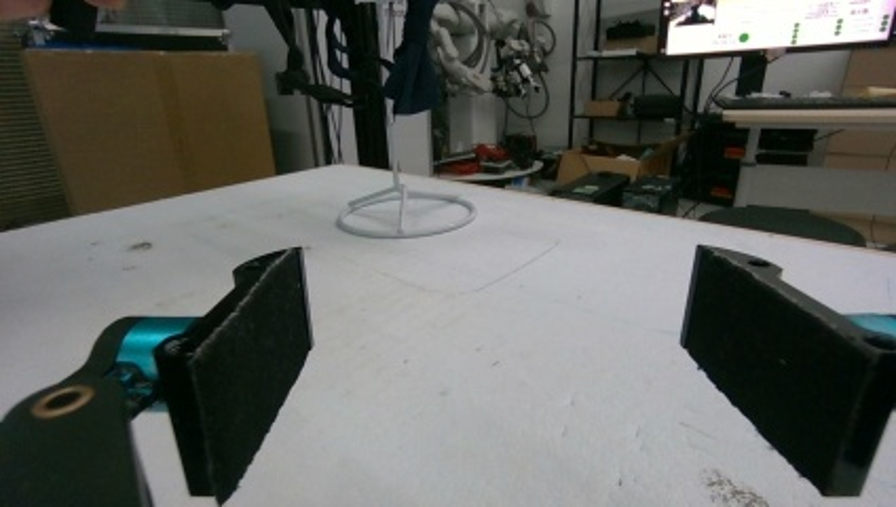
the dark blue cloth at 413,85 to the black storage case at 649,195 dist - 1568 mm
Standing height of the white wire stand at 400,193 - 26 mm
